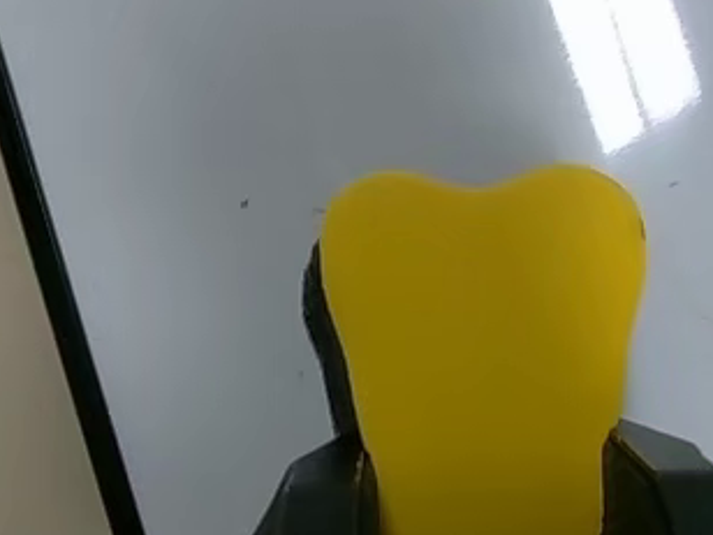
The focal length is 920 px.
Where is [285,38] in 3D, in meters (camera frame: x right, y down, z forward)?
(-0.010, -0.031, 0.132)

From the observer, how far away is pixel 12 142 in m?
0.133

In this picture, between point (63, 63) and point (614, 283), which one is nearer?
point (614, 283)

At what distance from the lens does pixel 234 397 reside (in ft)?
0.419

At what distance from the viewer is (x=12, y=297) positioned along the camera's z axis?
12.8cm

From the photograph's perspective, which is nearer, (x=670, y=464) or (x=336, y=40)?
(x=670, y=464)

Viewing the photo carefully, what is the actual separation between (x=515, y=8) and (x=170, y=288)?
6.1 cm

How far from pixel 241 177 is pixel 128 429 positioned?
39 millimetres

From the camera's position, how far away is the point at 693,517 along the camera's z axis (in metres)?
0.071

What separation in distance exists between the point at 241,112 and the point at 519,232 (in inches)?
2.14

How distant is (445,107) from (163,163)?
0.040 m

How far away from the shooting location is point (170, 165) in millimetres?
131

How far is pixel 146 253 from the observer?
130mm

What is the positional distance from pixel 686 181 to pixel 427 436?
6.0 centimetres

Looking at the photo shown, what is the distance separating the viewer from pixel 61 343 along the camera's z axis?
129mm

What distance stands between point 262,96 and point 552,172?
51mm

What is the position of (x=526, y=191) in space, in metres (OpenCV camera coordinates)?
(0.017, -0.008, 0.093)

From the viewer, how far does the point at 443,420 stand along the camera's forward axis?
3.44 inches

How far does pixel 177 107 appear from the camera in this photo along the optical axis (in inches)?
5.19

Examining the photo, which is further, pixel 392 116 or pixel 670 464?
pixel 392 116

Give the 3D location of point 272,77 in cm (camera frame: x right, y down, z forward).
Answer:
(-1.2, -2.6, 13.1)
